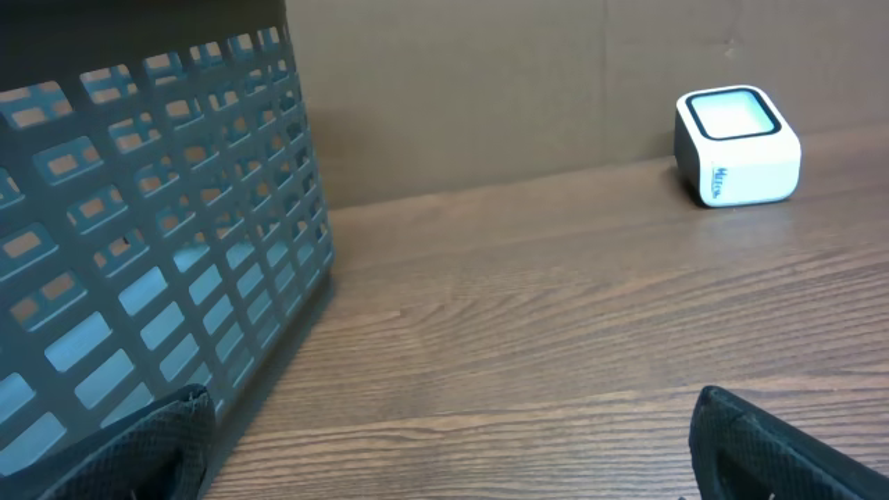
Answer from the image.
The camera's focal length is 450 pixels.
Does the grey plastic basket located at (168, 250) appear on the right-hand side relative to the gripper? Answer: No.
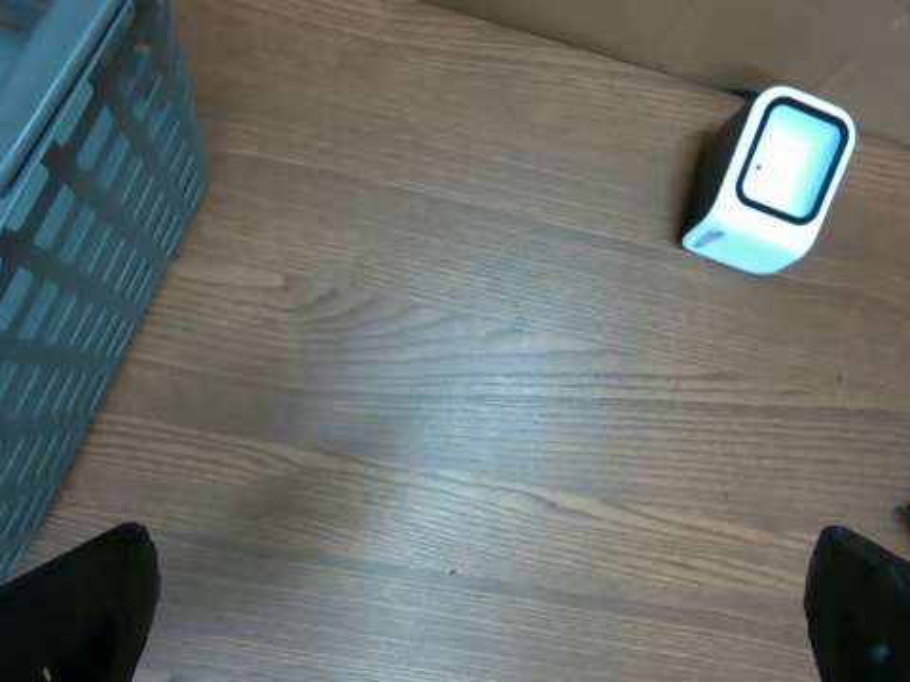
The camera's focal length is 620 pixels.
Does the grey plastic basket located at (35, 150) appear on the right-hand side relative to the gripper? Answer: No.
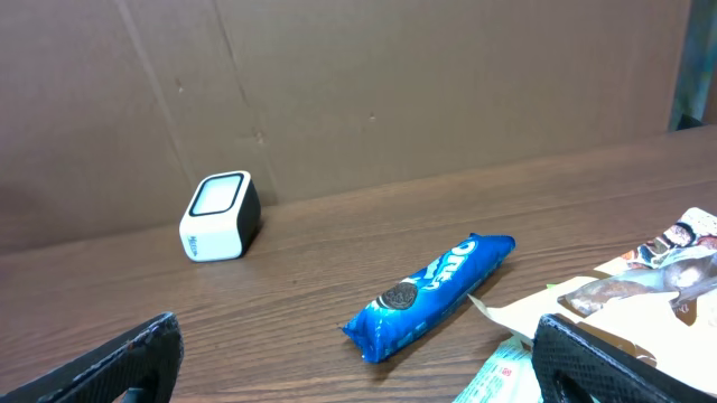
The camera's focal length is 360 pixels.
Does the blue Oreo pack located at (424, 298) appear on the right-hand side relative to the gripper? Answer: Yes.
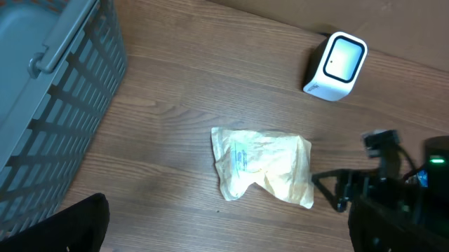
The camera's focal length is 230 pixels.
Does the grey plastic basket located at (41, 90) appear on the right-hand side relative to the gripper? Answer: No.
